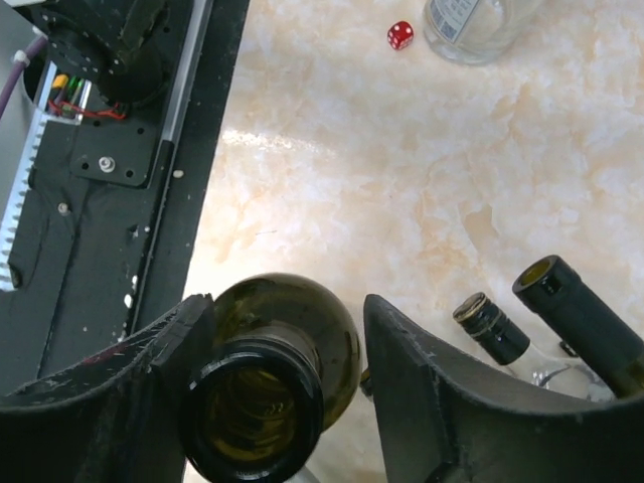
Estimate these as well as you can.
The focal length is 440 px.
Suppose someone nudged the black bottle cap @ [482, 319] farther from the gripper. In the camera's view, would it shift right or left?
Right.

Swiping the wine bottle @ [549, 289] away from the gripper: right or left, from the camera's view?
Right.

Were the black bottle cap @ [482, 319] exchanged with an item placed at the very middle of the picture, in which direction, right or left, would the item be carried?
Right.

